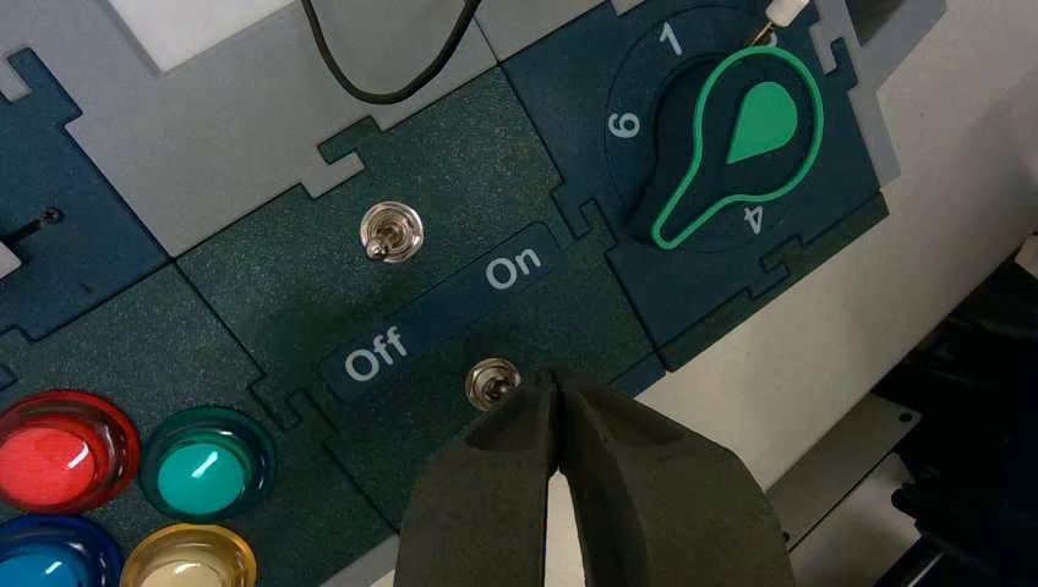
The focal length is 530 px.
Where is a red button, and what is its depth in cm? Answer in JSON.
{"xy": [70, 445], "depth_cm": 14.1}
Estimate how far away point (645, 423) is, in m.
0.097
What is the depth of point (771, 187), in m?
0.177
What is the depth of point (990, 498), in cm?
33.9
